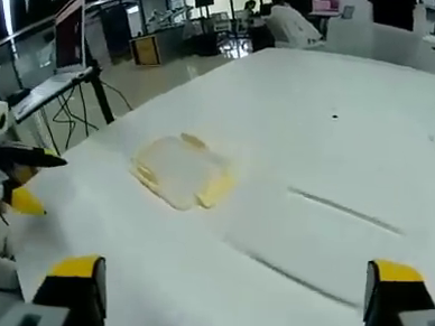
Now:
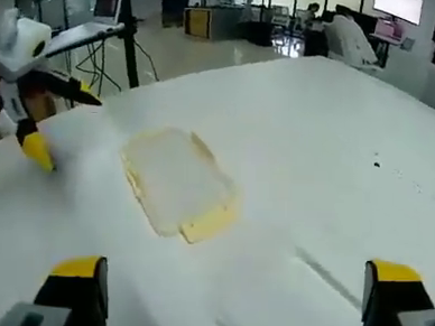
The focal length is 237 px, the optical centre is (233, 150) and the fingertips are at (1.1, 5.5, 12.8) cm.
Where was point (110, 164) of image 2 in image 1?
[123, 177]
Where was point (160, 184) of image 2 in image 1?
[170, 175]
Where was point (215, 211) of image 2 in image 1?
[219, 180]
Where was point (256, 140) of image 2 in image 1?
[235, 125]
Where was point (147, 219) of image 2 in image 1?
[167, 203]
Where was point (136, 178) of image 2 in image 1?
[150, 177]
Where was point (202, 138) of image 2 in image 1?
[192, 134]
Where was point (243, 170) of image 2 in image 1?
[232, 147]
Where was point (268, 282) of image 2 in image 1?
[276, 215]
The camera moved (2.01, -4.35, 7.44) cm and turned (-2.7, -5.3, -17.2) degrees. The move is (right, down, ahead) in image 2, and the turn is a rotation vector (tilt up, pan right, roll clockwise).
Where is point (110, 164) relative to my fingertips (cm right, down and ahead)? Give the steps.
Match in image 1: (123, 177)
Lens distortion: noticeable, but triangulation still works here
With the camera's turn undone = (123, 177) rotated by (2.7, 5.3, 17.2) degrees = (147, 136)
Shift in x = 147 - 110 = 37 px
Pixels from centre = 147 - 233 = -86 px
Depth = (focal length * move right - pixels from centre * move ahead) / shift = (237 * 2.01 - (-86) * 7.44) / 37 = (476.37 - (-639.84)) / 37 = 1116.21 / 37 = 30.2 cm
Right of the camera: about -17.3 cm
Down from the camera: about 2.0 cm
From the fingertips = (right, down, depth) - fingertips = (-17.3, 2.0, 30.2) - (1.1, 5.5, 12.8) = (-18.4, -3.5, 17.4) cm
Between the fingers? no
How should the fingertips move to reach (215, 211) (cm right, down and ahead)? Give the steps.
Match in image 1: (219, 180)
Lens distortion: small
With the camera's turn undone = (219, 180) rotated by (2.7, 5.3, 17.2) degrees = (234, 167)
Shift in y = 167 - 211 = -44 px
Pixels from centre = 167 - 150 = 17 px
Depth = (focal length * move down - pixels from centre * move ahead) / shift = (237 * (-4.35) - 17 * 7.44) / (-44) = (-1030.95 - 126.48) / (-44) = -1157.43 / (-44) = 26.3 cm
Right of the camera: about -2.0 cm
Down from the camera: about 7.0 cm
From the fingertips = (right, down, depth) - fingertips = (-2.0, 7.0, 26.3) - (1.1, 5.5, 12.8) = (-3.1, 1.5, 13.5) cm
Between the fingers? no
